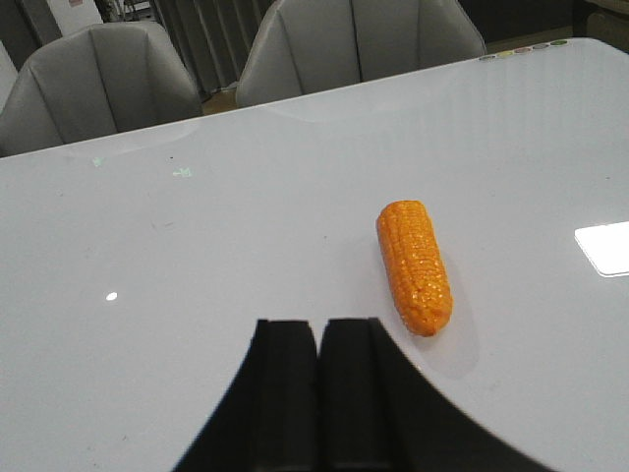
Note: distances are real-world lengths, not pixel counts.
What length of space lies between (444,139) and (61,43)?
0.98m

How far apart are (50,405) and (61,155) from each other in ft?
2.10

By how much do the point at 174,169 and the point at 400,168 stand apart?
13.09 inches

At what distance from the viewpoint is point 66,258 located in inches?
21.25

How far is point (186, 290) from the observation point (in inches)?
17.11

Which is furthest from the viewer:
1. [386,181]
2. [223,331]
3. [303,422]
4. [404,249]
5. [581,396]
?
[386,181]

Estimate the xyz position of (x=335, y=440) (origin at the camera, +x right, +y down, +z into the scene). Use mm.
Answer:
(4, 34, 76)

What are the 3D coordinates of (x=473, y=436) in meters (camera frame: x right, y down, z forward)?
(0.023, 0.030, 0.068)

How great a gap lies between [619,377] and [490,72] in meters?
0.58

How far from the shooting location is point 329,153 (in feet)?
2.04

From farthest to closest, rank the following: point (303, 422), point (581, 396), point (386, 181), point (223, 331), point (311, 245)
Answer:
1. point (386, 181)
2. point (311, 245)
3. point (223, 331)
4. point (581, 396)
5. point (303, 422)

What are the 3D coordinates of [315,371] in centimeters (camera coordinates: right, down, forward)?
(0.1, 2.8, 9.3)

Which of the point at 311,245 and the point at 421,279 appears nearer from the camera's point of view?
the point at 421,279

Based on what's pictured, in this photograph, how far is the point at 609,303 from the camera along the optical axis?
1.031 feet

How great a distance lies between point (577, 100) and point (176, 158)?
54.3 cm

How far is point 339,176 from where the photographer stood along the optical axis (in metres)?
0.56

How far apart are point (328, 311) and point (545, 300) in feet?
0.49

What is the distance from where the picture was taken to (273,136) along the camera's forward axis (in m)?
0.72

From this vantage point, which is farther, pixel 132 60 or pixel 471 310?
pixel 132 60

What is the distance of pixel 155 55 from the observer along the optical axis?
1076 millimetres

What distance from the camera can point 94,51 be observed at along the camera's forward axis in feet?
3.75

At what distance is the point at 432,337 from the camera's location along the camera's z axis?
32.3 cm

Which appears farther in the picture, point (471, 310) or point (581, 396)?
point (471, 310)
